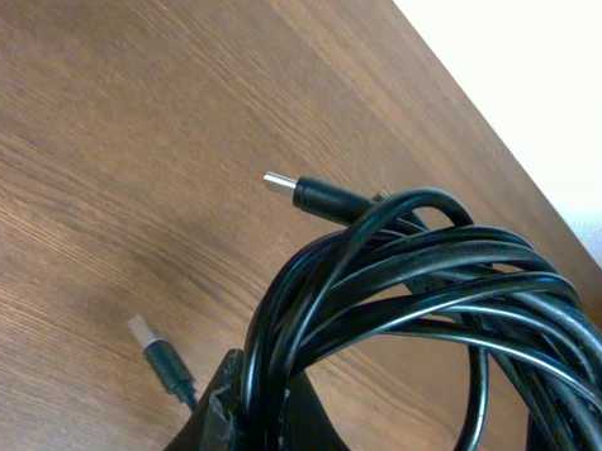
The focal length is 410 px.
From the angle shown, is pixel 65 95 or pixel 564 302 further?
pixel 65 95

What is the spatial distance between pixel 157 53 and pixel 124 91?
0.045 metres

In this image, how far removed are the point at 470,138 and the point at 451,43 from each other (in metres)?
0.131

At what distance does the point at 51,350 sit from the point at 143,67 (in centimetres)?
22.1

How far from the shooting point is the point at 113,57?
0.304 meters

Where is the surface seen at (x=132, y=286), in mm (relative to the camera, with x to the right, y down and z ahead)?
(-128, 46, 301)

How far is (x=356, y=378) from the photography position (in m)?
0.433

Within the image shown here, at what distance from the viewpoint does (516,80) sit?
0.545 m

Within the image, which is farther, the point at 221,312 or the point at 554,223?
the point at 554,223

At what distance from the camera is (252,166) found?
1.222 ft

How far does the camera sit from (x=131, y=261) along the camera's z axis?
0.302 meters

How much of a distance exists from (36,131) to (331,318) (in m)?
0.275

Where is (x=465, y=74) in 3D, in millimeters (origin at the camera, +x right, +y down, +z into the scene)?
(218, -202, 565)

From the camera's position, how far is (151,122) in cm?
31.9

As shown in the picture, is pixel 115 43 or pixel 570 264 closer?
pixel 115 43

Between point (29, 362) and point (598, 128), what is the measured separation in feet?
2.229

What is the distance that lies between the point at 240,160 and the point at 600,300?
804 mm

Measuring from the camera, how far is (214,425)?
0.200 ft

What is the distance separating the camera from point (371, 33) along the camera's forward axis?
0.482 m

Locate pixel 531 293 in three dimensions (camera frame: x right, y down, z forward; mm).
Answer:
(56, 17, 104)

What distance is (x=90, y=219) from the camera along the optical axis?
28.6 cm

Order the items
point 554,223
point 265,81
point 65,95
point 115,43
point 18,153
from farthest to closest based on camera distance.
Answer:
point 554,223
point 265,81
point 115,43
point 65,95
point 18,153

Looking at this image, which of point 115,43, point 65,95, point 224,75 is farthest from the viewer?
point 224,75
